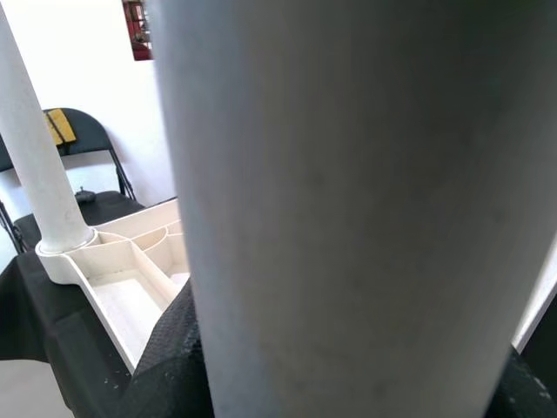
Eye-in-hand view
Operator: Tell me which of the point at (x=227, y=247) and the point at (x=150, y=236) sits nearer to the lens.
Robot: the point at (x=227, y=247)
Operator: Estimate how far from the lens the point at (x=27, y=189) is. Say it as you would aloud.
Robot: thirty-two centimetres
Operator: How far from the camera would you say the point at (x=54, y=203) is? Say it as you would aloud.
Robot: thirty-two centimetres
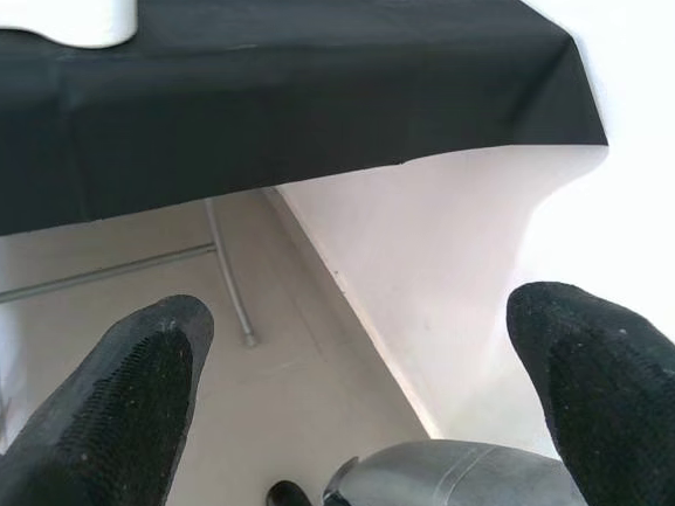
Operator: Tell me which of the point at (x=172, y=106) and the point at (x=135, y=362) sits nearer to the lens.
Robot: the point at (x=135, y=362)
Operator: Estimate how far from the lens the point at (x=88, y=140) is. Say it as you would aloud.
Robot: thirty-one centimetres
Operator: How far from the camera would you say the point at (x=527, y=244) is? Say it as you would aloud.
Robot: sixty-two centimetres
